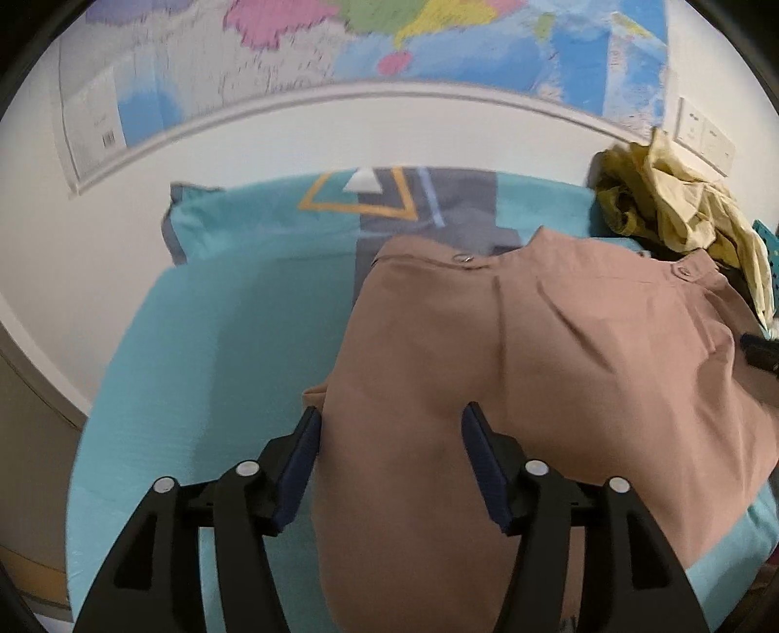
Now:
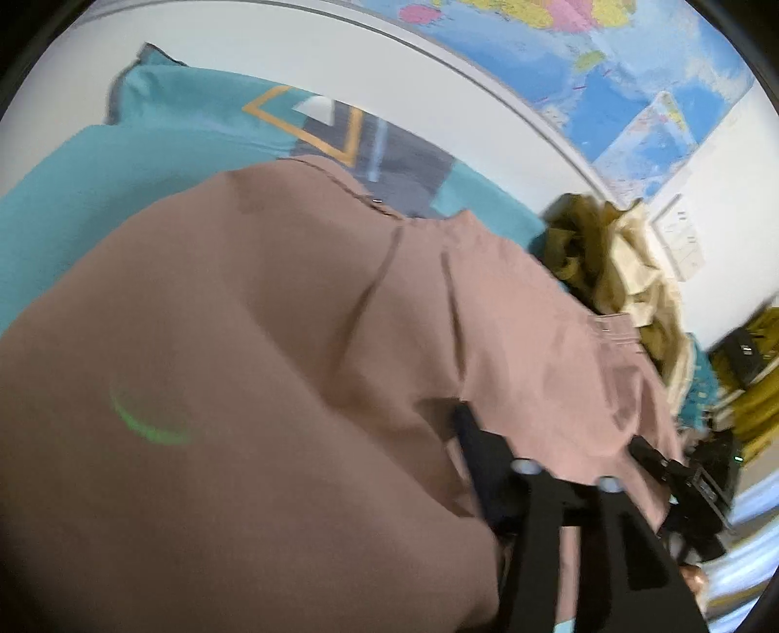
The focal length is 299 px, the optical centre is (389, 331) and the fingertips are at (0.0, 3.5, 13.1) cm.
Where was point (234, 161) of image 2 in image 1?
[318, 257]
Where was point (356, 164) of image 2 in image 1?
[419, 215]
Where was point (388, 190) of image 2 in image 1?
[458, 229]
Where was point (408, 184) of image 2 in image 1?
[469, 214]
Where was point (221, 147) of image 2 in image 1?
[297, 246]
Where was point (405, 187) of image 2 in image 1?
[469, 218]
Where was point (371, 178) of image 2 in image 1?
[438, 222]
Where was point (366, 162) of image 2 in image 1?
[427, 210]
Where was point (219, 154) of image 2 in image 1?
[299, 252]
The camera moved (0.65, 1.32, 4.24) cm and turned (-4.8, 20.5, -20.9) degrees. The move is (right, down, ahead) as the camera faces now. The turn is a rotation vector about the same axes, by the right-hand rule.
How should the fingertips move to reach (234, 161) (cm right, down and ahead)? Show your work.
Same point in image 1: (318, 257)
Lens distortion: too large to triangulate
Depth by eye ≈ 19.1 cm
Right of the camera ≈ -12.6 cm
Down from the camera ≈ -13.9 cm
From the fingertips = (right, down, depth) - fingertips = (-12.6, -13.9, 19.1) - (0.0, 3.5, 13.1) = (-12.6, -17.4, 6.0) cm
Between the fingers? no
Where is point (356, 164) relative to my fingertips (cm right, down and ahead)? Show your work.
Same point in image 1: (419, 215)
Lens distortion: too large to triangulate
Depth by eye ≈ 28.8 cm
Right of the camera ≈ -3.5 cm
Down from the camera ≈ -18.1 cm
From the fingertips = (right, down, depth) - fingertips = (-3.5, -18.1, 28.8) - (0.0, 3.5, 13.1) = (-3.5, -21.6, 15.7) cm
Between the fingers? no
